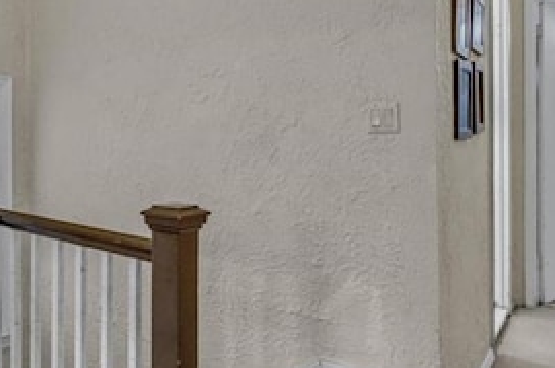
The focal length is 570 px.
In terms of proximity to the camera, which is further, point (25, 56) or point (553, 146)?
point (553, 146)

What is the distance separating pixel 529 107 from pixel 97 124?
2.66m

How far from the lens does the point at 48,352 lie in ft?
10.4

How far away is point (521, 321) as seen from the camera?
12.3 feet

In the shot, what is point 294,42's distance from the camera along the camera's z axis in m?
2.27

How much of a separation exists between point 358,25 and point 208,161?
34.1 inches

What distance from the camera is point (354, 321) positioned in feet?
7.36

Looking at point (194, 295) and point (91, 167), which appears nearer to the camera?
point (194, 295)

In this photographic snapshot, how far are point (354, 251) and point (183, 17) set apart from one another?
49.9 inches

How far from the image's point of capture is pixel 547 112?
13.0ft

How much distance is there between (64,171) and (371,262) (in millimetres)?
1729

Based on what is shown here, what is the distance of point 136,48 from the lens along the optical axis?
8.84ft

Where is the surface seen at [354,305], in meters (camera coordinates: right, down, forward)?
(0.25, 0.44, 2.24)

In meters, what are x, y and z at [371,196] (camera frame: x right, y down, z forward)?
(0.31, 0.03, 2.18)

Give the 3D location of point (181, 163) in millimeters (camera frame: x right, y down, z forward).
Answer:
(-461, -100, 2626)

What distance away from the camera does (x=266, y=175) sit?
2.39 metres

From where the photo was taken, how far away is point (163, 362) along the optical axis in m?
1.63

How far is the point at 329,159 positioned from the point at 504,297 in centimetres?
211

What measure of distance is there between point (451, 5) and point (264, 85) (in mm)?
732

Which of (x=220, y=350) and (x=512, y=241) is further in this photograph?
(x=512, y=241)

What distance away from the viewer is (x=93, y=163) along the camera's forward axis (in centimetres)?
289

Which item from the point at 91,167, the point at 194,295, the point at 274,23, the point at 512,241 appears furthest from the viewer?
the point at 512,241

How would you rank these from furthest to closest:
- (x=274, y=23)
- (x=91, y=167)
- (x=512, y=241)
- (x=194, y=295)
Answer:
(x=512, y=241), (x=91, y=167), (x=274, y=23), (x=194, y=295)
